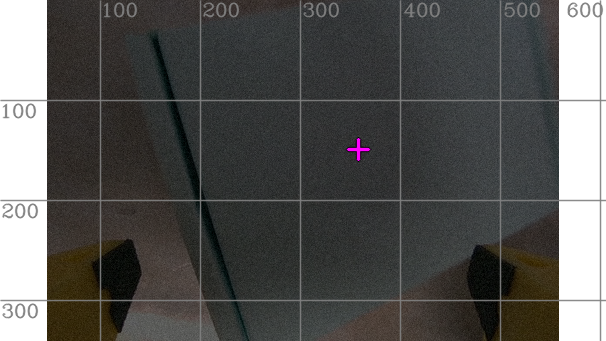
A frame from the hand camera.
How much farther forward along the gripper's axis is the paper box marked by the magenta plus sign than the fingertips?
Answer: 2.7 cm
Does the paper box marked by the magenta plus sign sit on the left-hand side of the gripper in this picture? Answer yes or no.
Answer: no
